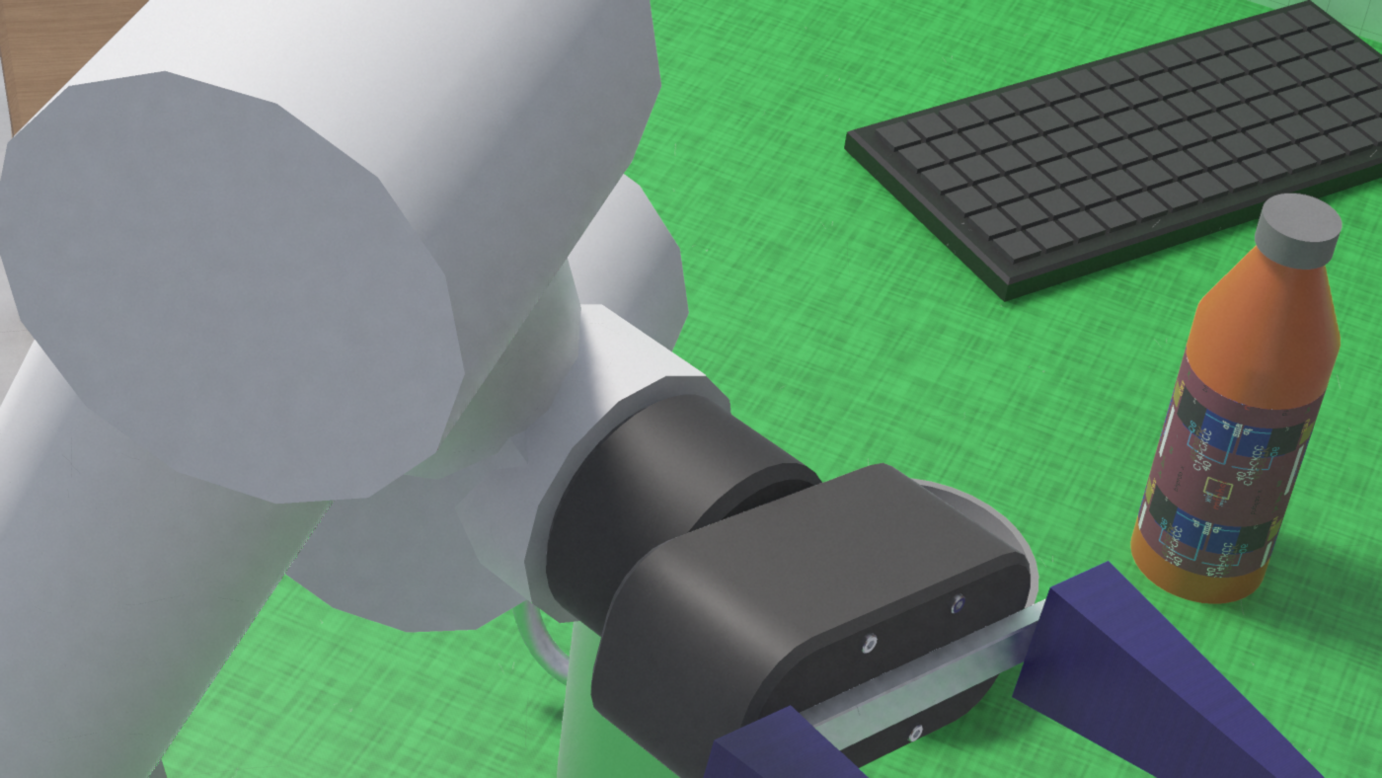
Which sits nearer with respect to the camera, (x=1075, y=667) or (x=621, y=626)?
(x=621, y=626)

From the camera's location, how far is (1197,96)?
4.578 ft

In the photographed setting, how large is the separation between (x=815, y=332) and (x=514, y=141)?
0.720 metres

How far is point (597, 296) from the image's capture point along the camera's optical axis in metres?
0.740

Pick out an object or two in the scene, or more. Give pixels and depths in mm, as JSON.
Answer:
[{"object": "keyboard", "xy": [1136, 147], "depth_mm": 1351}]

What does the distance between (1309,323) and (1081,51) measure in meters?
0.419

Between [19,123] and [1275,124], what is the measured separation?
96.9 centimetres

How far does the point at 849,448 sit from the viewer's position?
3.887 ft

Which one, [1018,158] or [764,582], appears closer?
[764,582]

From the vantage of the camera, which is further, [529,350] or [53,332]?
[529,350]

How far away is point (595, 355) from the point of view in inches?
27.97

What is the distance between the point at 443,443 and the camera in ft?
2.207

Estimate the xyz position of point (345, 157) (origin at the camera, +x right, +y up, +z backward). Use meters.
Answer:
(-0.061, 0.041, -0.493)

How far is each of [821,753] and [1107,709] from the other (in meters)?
0.107

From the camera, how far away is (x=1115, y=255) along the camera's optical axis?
4.253 ft

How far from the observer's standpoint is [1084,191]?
51.90 inches

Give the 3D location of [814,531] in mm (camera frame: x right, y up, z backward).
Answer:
(30, -35, -679)

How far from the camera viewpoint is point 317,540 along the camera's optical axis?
0.741 metres
